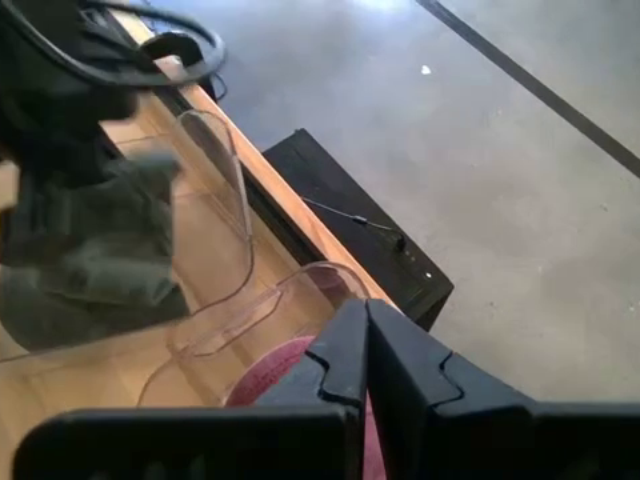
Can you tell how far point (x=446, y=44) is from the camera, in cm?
174.2 cm.

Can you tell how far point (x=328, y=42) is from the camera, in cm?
174.7 cm.

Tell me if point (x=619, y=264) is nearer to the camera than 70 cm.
Nope.

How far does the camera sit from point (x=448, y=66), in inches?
66.7 in.

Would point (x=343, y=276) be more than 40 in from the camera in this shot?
Nope.

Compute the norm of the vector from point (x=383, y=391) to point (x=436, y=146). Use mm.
1543 mm.

